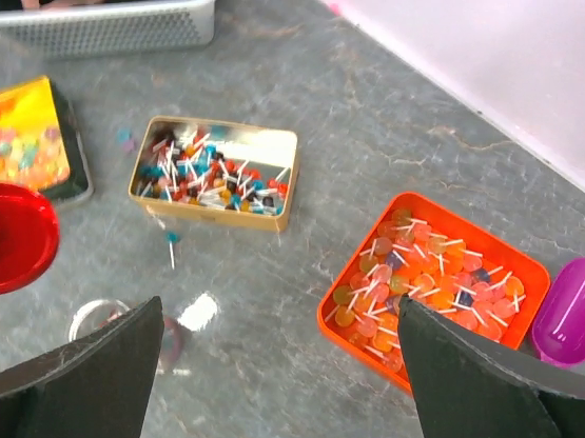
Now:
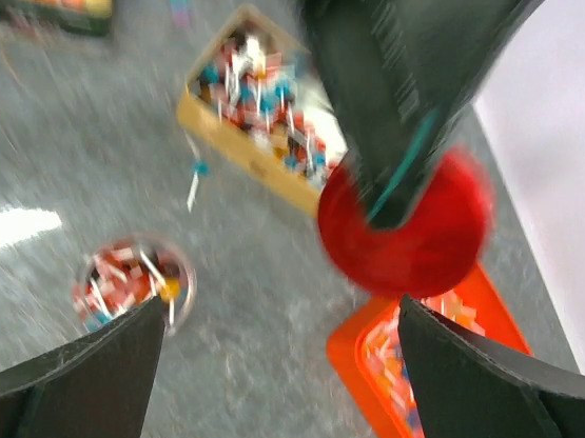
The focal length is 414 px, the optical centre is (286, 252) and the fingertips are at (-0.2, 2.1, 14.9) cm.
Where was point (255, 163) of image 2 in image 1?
[204, 215]
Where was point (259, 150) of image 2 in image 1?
[203, 205]
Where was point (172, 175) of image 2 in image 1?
[156, 251]
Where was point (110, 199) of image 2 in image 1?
[122, 285]
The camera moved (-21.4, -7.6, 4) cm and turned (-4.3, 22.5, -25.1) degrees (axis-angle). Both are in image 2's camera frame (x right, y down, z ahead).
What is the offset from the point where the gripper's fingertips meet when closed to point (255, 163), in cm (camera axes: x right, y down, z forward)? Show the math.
Match in image 1: (204, 215)
Lens distortion: small
Corrected for the turn = (204, 215) rotated by (4.3, -22.5, 25.1) degrees = (51, 99)
Parallax in x = 51 − 255 = -204 px
Pixels from centre = 51 − 286 = -235 px
Depth = (focal length × move right − pixels from centre × move ahead) ÷ parallax = (414 × (-21.4) − (-235) × 4) ÷ (-204) = (-8859.6 − (-940)) ÷ (-204) = -7919.6 ÷ (-204) = 38.8 cm
Right of the camera = (x − centre x) × depth ÷ focal length = (255 − 286) × 38.8 ÷ 414 = -2.9 cm
Down from the camera = (y − centre y) × depth ÷ focal length = (163 − 252) × 38.8 ÷ 414 = -8.3 cm
Offset = (right, down, depth) − fingertips = (-2.9, -8.3, 38.8) − (-0.2, 2.1, 14.9) = (-2.7, -10.4, 23.9) cm
Between the fingers? no
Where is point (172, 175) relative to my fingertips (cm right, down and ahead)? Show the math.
Match in image 1: (156, 251)
Lens distortion: small
Corrected for the turn = (156, 251) rotated by (4.3, -22.5, 25.1) degrees = (-31, 107)
Parallax in x = -31 − 172 = -203 px
Pixels from centre = -31 − 286 = -317 px
Depth = (focal length × move right − pixels from centre × move ahead) ÷ parallax = (414 × (-21.4) − (-317) × 4) ÷ (-203) = (-8859.6 − (-1268)) ÷ (-203) = -7591.6 ÷ (-203) = 37.4 cm
Right of the camera = (x − centre x) × depth ÷ focal length = (172 − 286) × 37.4 ÷ 414 = -10.3 cm
Down from the camera = (y − centre y) × depth ÷ focal length = (175 − 252) × 37.4 ÷ 414 = -7.0 cm
Offset = (right, down, depth) − fingertips = (-10.3, -7.0, 37.4) − (-0.2, 2.1, 14.9) = (-10.1, -9.1, 22.5) cm
Between the fingers? no
